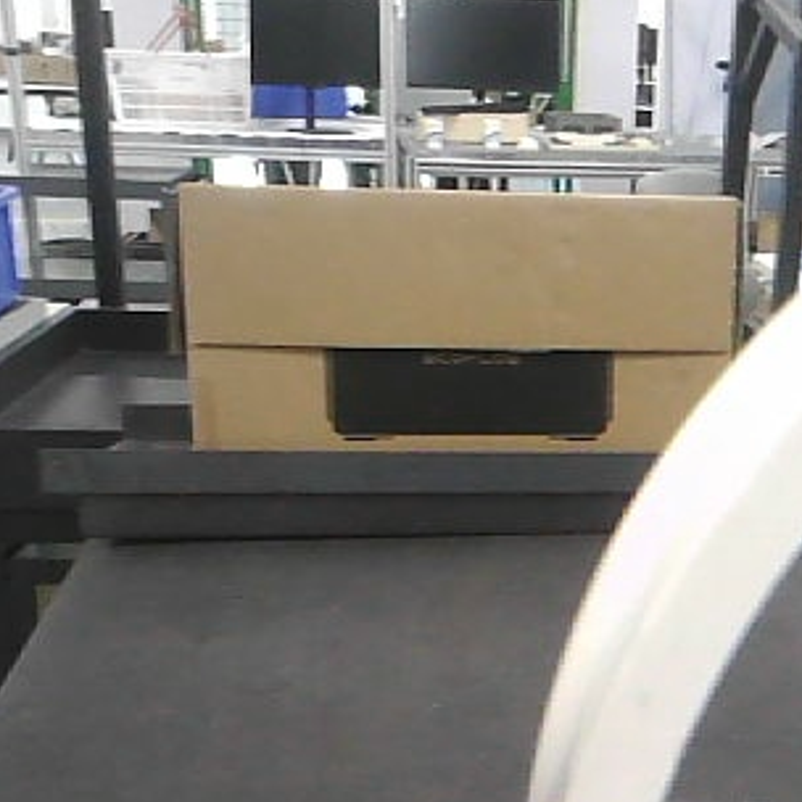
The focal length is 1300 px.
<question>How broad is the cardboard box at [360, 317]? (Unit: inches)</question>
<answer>8.1 inches.</answer>
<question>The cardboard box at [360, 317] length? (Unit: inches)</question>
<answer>17.2 inches.</answer>
